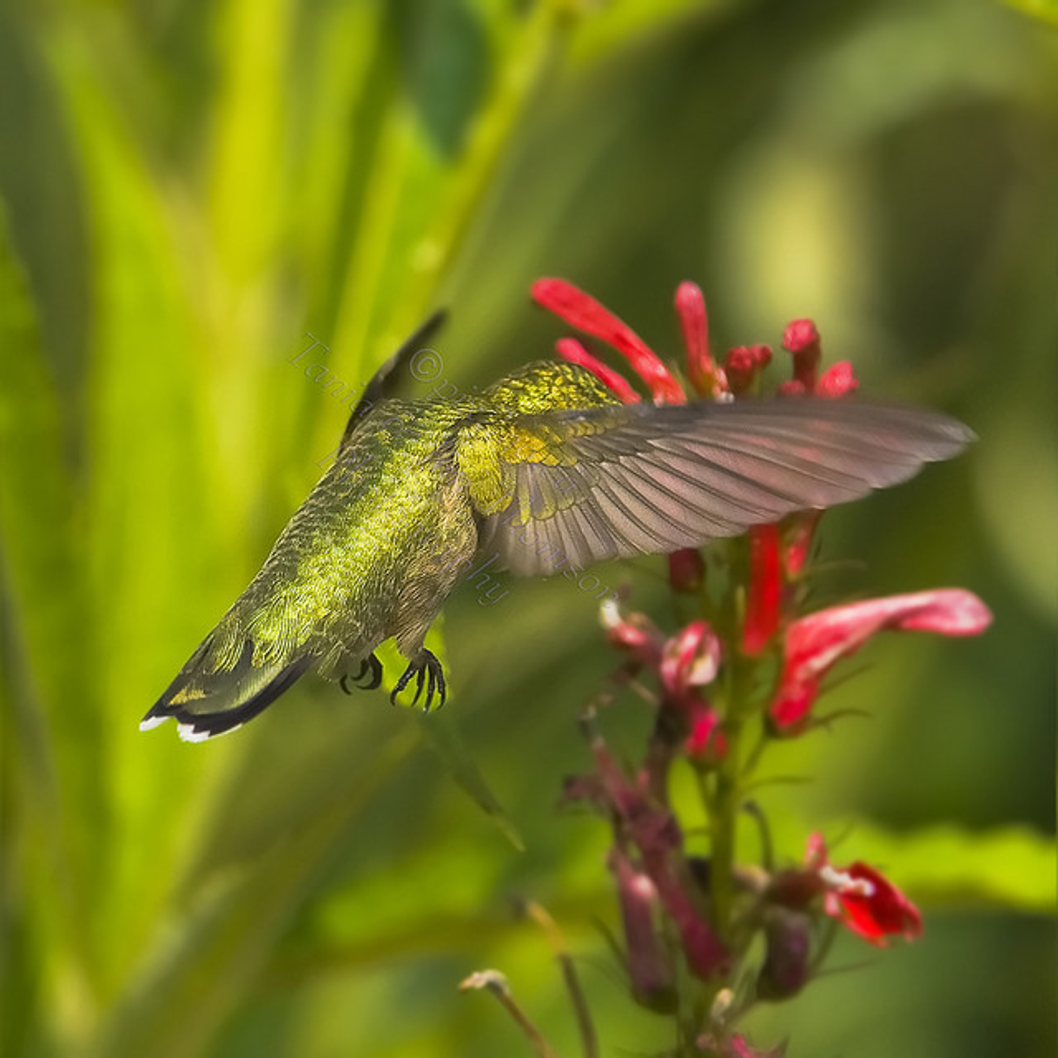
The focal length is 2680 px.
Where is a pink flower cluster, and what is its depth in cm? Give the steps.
Position in the image: (698, 676)
Endpoints: (691, 286), (751, 1053)
Size in the image = √((751 - 691)² + (1053 - 286)²) = 769 px
Real size ≈ 7.3 cm
Distance = focal length · real size / size in the image = 2680 · 7.3 / 769 = 25.4 cm
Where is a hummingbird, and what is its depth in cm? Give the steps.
Position in the image: (518, 511)
Endpoints: (141, 723), (961, 425)
Size in the image = √((961 - 141)² + (723 - 425)²) = 872 px
Real size ≈ 8.3 cm
Distance = focal length · real size / size in the image = 2680 · 8.3 / 872 = 25.5 cm
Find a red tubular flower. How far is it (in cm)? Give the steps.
Position in the image: (855, 632)
Endpoints: (779, 681), (971, 592)
Size in the image = √((971 - 779)² + (681 - 592)²) = 212 px
Real size ≈ 2.0 cm
Distance = focal length · real size / size in the image = 2680 · 2.0 / 212 = 25.3 cm
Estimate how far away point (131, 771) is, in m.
0.300
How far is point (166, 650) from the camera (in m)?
0.299
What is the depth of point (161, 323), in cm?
29.9
